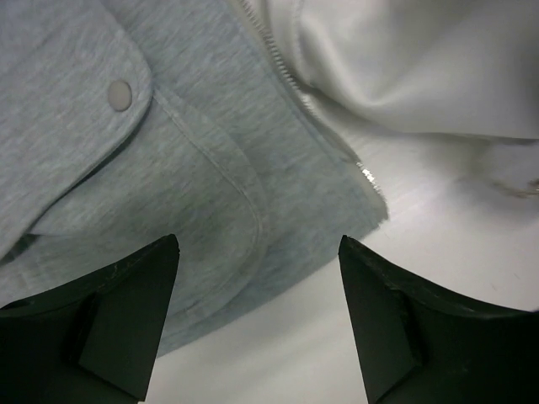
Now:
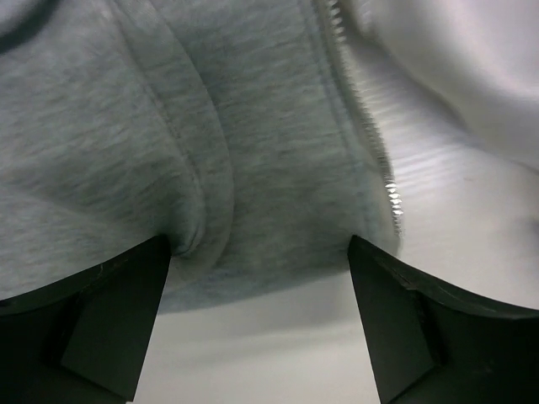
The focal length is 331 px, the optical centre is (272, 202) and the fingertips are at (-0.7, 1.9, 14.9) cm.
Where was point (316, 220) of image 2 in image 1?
[324, 208]
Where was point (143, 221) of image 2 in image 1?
[211, 241]
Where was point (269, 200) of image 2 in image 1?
[289, 204]
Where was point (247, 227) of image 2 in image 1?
[280, 229]
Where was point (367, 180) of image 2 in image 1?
[346, 169]
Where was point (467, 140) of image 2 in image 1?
[398, 134]
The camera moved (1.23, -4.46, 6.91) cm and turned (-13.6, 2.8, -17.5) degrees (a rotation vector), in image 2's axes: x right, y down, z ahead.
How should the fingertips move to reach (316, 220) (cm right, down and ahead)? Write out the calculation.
Same point in image 1: (324, 208)
Lens distortion: small
With the camera's turn undone = (324, 208) rotated by (13.6, -2.8, 17.5) degrees = (316, 143)
Parallax in y = 143 - 220 = -77 px
Pixels from centre = 143 - 202 = -59 px
Depth = (focal length * move down - pixels from centre * move ahead) / parallax = (331 * (-4.46) - (-59) * 6.91) / (-77) = (-1476.26 - (-407.69)) / (-77) = -1068.57 / (-77) = 13.9 cm
Right of the camera = (x - centre x) * depth / focal length = (316 - 272) * 13.9 / 331 = 1.8 cm
Down from the camera = (y - centre y) * depth / focal length = (220 - 202) * 13.9 / 331 = 0.8 cm
From the fingertips = (right, down, depth) - fingertips = (1.8, 0.8, 13.9) - (-0.7, 1.9, 14.9) = (2.5, -1.1, -1.0) cm
Would the fingertips close on that exact spot? maybe
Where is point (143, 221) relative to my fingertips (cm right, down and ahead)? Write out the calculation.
Same point in image 1: (211, 241)
Lens distortion: small
With the camera's turn undone = (211, 241) rotated by (13.6, -2.8, 17.5) degrees = (197, 140)
Parallax in y = 140 - 221 = -81 px
Pixels from centre = 140 - 202 = -62 px
Depth = (focal length * move down - pixels from centre * move ahead) / parallax = (331 * (-4.46) - (-62) * 6.91) / (-81) = (-1476.26 - (-428.42)) / (-81) = -1047.84 / (-81) = 12.9 cm
Right of the camera = (x - centre x) * depth / focal length = (143 - 272) * 12.9 / 331 = -5.0 cm
Down from the camera = (y - centre y) * depth / focal length = (221 - 202) * 12.9 / 331 = 0.7 cm
From the fingertips = (right, down, depth) - fingertips = (-5.0, 0.7, 12.9) - (-0.7, 1.9, 14.9) = (-4.3, -1.2, -2.0) cm
Would the fingertips close on that exact spot? no
